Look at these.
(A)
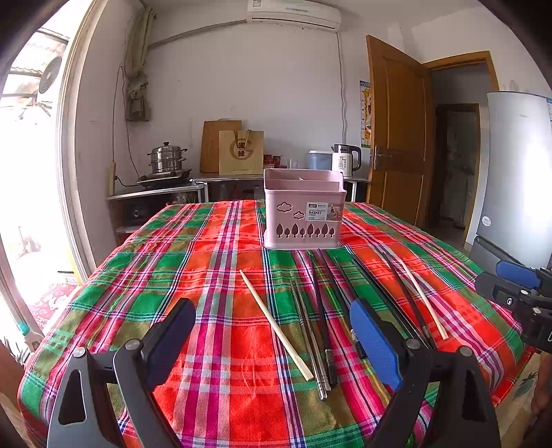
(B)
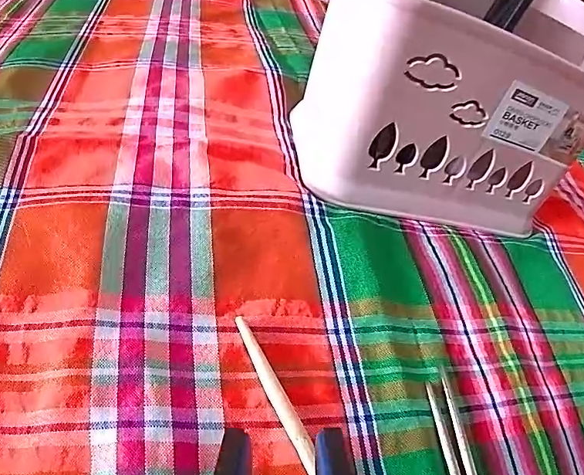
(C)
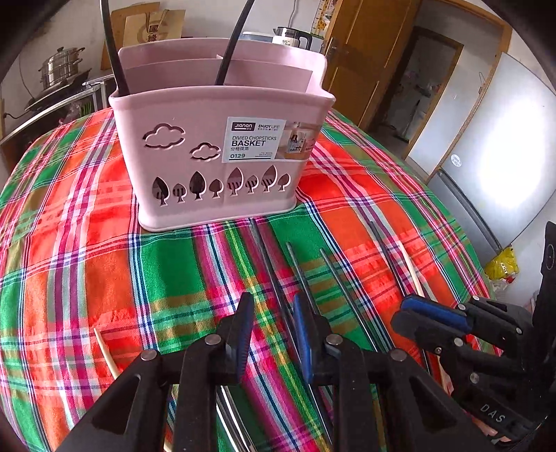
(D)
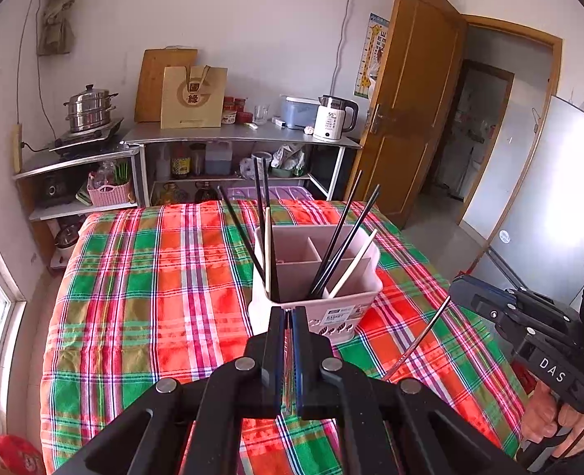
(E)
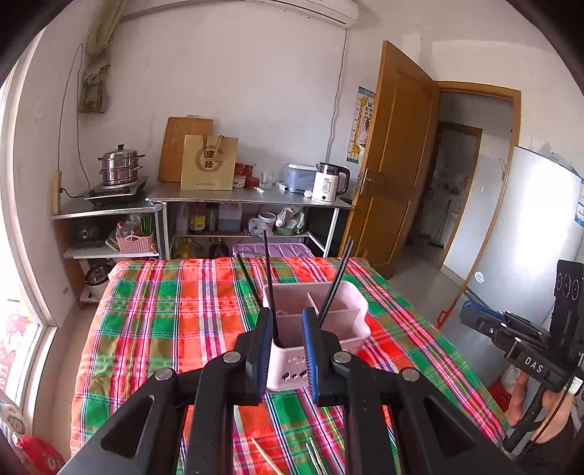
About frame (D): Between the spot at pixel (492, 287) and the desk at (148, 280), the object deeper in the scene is the desk at (148, 280).
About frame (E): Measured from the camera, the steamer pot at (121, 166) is 0.90 m away.
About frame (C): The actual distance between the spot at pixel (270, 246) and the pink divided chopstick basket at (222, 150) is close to 0.08 m.
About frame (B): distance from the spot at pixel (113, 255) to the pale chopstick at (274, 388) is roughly 0.08 m
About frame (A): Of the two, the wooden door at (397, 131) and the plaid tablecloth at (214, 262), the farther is the wooden door.
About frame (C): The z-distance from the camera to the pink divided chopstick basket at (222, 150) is 0.13 m.
